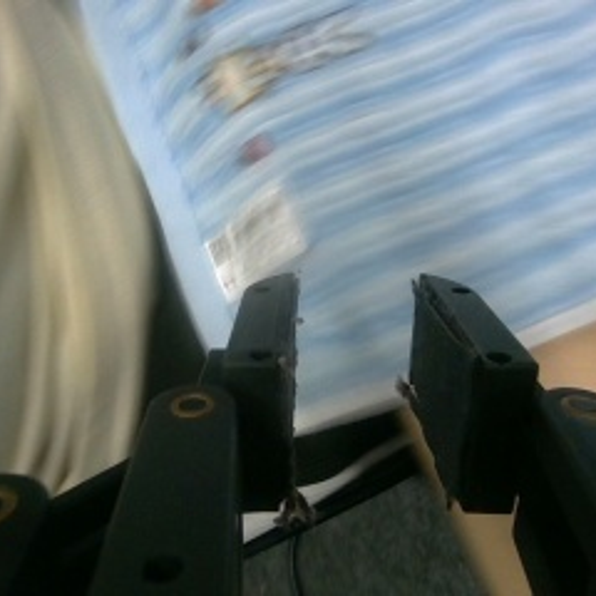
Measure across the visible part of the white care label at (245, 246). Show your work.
Actual size ≈ 3.2 cm
Opposite edges: (213, 264), (296, 219)
Apparent size = sqrt((296 - 213)^2 + (264 - 219)^2) = 94 px
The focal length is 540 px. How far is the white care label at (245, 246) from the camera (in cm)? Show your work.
Depth = focal length * actual size / apparent size = 540 * 3.2 / 94 = 18.4 cm
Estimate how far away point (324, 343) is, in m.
0.180
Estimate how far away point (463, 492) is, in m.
0.079
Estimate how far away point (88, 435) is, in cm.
18.1
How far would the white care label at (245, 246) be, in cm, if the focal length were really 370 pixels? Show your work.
Depth = focal length * actual size / apparent size = 370 * 3.2 / 94 = 12.6 cm
